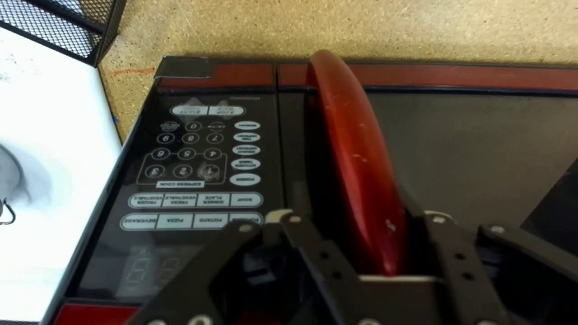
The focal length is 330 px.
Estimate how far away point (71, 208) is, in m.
0.453
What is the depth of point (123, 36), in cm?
30.7
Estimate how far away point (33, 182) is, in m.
0.418
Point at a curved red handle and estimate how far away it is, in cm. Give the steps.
Position in the image: (356, 149)
Edges: (336, 168), (388, 154)
Apparent size = √((388 - 336)² + (168 - 154)²) = 54 px
True size ≈ 2.4 cm
Distance = focal length · true size / apparent size = 330 · 2.4 / 54 = 14.7 cm
